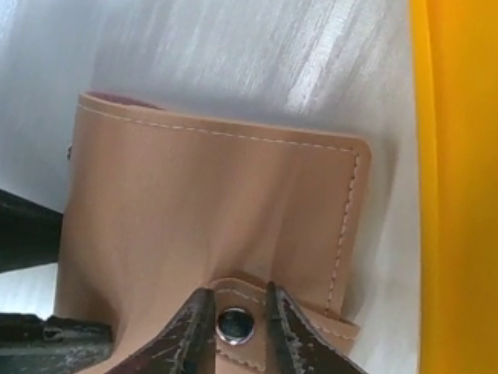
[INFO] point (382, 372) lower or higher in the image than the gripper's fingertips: lower
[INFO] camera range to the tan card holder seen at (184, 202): 5.9 inches
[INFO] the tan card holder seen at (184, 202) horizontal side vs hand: left
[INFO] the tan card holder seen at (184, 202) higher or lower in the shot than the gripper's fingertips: higher
